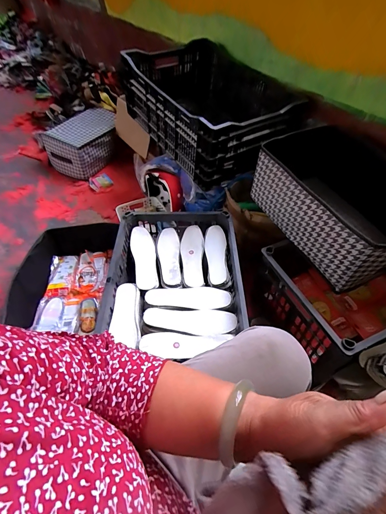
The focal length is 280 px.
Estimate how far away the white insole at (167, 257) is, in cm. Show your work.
Edge pixels: (167, 227), (171, 287)
Real span ≈ 17.8 cm
Apparent span = √((171 - 167)² + (287 - 227)²) = 60 px
Depth = focal length × real span / apparent span = 280 × 17.8 / 60 = 83.1 cm
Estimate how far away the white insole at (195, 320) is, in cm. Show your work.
Edge pixels: (142, 320), (237, 323)
Real span ≈ 23.3 cm
Apparent span = √((237 - 142)² + (323 - 320)²) = 95 px
Depth = focal length × real span / apparent span = 280 × 23.3 / 95 = 68.7 cm
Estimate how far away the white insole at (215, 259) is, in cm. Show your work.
Edge pixels: (213, 225), (219, 286)
Real span ≈ 18.3 cm
Apparent span = √((219 - 213)² + (286 - 225)²) = 61 px
Depth = focal length × real span / apparent span = 280 × 18.3 / 61 = 84.0 cm
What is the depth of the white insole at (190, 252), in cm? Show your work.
Edge pixels: (191, 225), (192, 287)
Real span ≈ 18.6 cm
Apparent span = √((192 - 191)² + (287 - 225)²) = 62 px
Depth = focal length × real span / apparent span = 280 × 18.6 / 62 = 84.0 cm
